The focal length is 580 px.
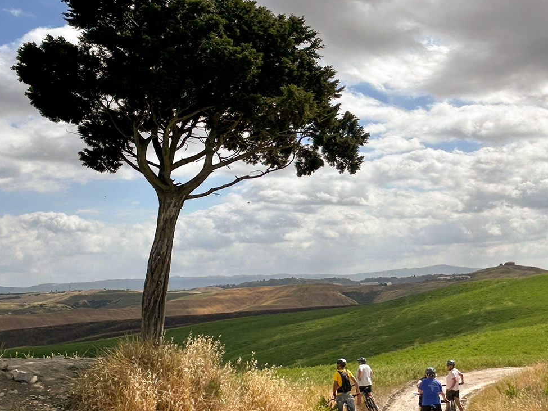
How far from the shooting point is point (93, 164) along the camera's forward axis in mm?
20413

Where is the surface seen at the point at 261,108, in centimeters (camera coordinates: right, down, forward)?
(-32, -279, 1669)

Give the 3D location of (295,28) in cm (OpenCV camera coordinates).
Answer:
(74, -572, 1875)

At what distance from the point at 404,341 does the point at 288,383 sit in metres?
44.9

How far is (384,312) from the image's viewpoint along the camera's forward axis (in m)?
78.5

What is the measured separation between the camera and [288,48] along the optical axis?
18.2 meters

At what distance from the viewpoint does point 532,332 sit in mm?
51133

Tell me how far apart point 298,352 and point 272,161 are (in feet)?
146

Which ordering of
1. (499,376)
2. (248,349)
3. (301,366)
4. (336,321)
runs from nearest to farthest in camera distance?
(499,376)
(301,366)
(248,349)
(336,321)

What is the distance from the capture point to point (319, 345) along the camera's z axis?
6384cm

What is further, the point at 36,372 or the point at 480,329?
the point at 480,329

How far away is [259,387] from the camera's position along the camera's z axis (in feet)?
44.6

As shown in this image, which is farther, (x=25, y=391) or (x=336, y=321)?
(x=336, y=321)

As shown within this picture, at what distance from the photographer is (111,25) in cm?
1745

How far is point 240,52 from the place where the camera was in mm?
15637

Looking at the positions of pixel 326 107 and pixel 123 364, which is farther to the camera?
pixel 326 107

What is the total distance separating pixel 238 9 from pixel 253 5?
0.92 metres

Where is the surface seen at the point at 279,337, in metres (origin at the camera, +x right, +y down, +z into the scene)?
(0.86, 16.07, 71.94)

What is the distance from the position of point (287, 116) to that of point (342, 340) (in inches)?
2067

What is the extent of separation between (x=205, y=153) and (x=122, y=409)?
9315mm

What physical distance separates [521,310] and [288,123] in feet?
188

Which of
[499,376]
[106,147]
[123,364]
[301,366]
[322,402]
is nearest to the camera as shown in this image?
[123,364]

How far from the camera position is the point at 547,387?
22054mm
